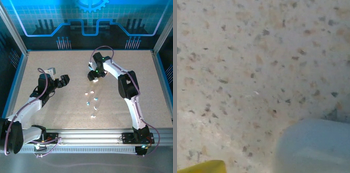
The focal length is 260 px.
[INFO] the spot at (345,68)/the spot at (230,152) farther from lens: spot at (230,152)
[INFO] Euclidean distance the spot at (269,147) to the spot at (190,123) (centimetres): 3.7
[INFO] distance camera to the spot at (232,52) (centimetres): 10.3
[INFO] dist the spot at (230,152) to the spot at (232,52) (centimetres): 4.2
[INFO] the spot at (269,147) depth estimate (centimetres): 10.6
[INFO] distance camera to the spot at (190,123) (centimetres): 11.8
